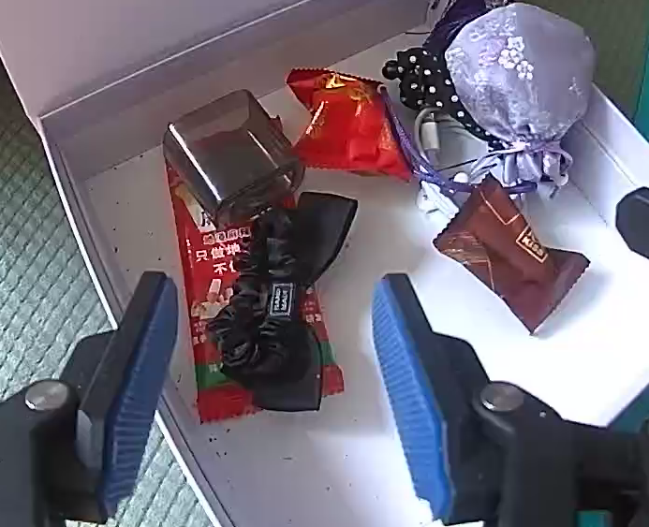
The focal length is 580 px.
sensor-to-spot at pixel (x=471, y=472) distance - 7.8 cm.
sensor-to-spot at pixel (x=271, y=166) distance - 27.7 cm.
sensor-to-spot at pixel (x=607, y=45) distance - 33.6 cm.
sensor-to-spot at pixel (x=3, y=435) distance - 7.1 cm.
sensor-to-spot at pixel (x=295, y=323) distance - 27.0 cm.
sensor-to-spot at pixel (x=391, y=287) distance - 11.2 cm.
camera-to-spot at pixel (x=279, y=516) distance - 26.3 cm.
